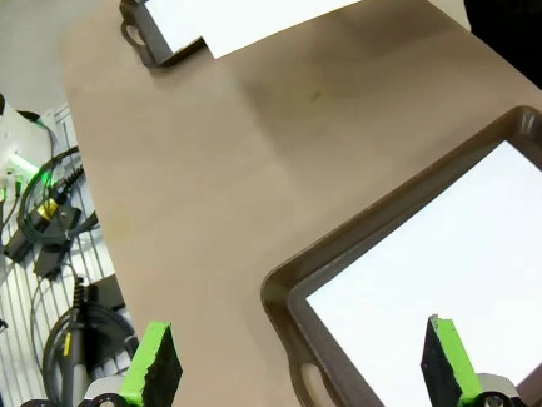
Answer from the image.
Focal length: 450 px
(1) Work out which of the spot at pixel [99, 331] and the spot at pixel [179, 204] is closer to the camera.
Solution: spot at pixel [179, 204]
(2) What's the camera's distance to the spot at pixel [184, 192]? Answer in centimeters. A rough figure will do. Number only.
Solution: 60
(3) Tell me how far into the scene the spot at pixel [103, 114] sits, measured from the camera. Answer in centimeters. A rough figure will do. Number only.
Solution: 73
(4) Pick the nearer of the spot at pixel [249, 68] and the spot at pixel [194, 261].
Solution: spot at pixel [194, 261]
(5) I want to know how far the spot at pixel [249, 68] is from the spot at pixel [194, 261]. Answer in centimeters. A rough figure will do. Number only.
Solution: 30
